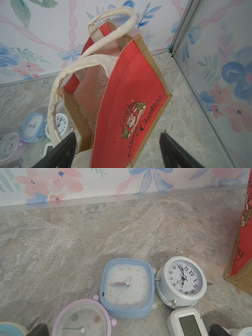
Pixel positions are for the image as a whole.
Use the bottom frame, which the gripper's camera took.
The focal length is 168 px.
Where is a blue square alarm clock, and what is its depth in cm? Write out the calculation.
Pixel: (128, 288)
Endpoints: (100, 286), (154, 289)
Span in pixels = sqrt((154 - 100)^2 + (289 - 286)^2) = 54 px
Physical span ≈ 8.9 cm
Distance = focal length * physical span / span in pixels = 168 * 8.9 / 54 = 27.7 cm
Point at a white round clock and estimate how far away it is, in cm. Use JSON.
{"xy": [181, 281], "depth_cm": 30.4}
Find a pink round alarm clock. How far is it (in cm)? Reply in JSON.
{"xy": [81, 333], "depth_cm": 24.7}
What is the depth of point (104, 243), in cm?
37.2
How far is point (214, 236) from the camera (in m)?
0.429
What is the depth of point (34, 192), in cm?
41.2
